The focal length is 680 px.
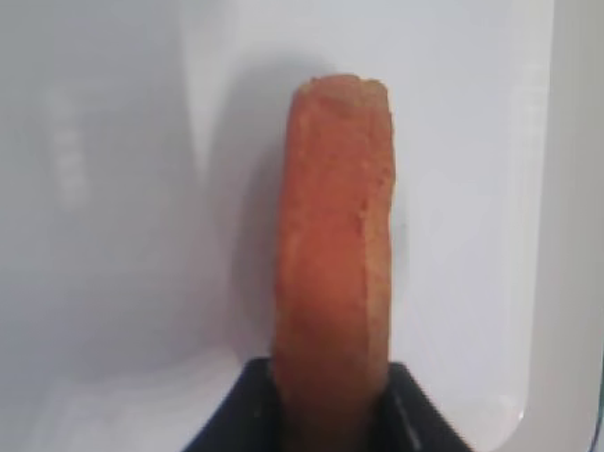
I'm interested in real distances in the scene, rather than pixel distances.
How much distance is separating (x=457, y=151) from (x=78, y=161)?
0.354 feet

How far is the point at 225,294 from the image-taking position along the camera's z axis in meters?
0.179

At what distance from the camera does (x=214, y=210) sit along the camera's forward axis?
17.2 centimetres

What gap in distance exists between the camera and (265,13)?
0.546 ft

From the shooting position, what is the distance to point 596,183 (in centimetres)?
21.3

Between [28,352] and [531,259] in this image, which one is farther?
[531,259]

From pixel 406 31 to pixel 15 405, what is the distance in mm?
136

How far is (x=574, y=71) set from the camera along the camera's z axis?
0.682ft

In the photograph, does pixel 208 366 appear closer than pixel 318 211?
No

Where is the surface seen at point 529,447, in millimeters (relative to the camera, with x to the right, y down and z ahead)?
(82, 80, 245)

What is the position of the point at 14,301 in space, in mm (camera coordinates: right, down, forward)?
(-65, 17, 157)

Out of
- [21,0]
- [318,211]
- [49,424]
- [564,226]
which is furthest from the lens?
[564,226]

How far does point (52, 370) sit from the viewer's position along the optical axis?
16.5cm

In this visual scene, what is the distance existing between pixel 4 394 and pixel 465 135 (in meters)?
0.141

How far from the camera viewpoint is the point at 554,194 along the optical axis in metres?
0.220

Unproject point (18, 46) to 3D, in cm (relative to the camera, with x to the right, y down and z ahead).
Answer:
(-5.9, -3.8, 14.5)

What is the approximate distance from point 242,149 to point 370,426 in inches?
3.55

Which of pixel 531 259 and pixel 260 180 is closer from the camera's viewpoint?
pixel 260 180

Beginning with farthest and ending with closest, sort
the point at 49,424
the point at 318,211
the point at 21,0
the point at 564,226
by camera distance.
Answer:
the point at 564,226 → the point at 49,424 → the point at 21,0 → the point at 318,211

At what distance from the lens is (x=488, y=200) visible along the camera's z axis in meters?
0.213

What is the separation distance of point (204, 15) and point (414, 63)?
2.39 inches

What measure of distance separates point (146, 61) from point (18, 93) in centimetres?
2.8

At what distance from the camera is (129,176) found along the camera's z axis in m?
0.162
